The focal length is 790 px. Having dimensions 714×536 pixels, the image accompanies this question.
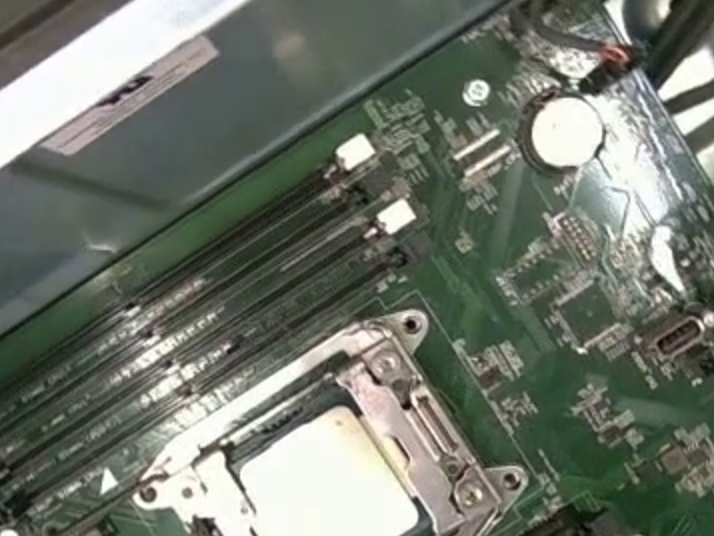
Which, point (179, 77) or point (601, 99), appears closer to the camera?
point (179, 77)

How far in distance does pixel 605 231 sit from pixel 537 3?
2.70 inches

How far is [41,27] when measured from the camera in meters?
0.085

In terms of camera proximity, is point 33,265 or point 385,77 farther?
point 385,77

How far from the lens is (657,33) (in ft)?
0.816

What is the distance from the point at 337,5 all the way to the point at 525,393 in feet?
0.454

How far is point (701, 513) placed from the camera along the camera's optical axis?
24.0 centimetres

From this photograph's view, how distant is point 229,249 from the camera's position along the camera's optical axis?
23.4 centimetres

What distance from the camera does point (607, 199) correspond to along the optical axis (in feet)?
0.780

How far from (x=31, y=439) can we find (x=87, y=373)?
2.7 cm

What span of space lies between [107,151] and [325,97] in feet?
0.284

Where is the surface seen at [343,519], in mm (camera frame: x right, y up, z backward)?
(-4, -75, -231)

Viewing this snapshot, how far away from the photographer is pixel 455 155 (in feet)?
0.777

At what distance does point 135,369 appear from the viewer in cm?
23.7

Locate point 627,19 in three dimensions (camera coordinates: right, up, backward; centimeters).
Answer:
(8.5, 7.8, -25.3)

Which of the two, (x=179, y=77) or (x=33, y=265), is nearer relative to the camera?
(x=179, y=77)

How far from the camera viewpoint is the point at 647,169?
0.238m

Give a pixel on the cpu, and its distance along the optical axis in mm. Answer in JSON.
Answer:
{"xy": [329, 499], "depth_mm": 230}
